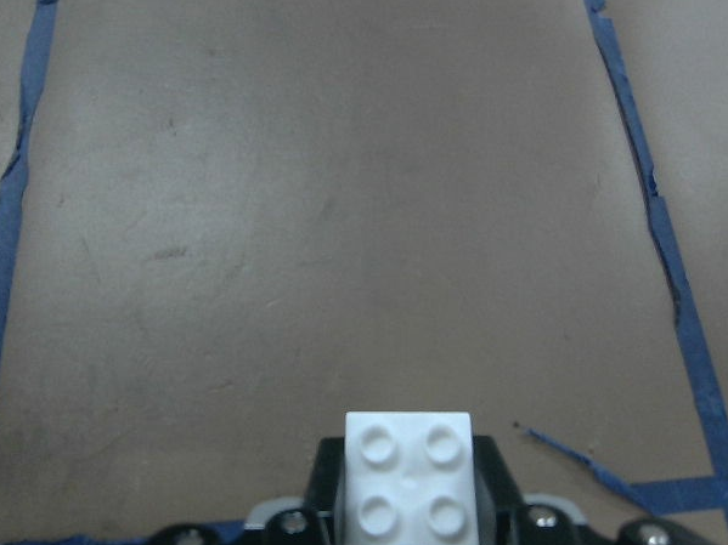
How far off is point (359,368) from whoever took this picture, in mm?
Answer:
~190 mm
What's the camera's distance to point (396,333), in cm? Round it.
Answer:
~20 cm
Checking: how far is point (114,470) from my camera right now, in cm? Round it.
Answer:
~17 cm
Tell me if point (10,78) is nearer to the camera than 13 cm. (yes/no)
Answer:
no
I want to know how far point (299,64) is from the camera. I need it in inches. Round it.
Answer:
~9 in
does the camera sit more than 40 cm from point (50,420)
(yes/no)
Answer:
no
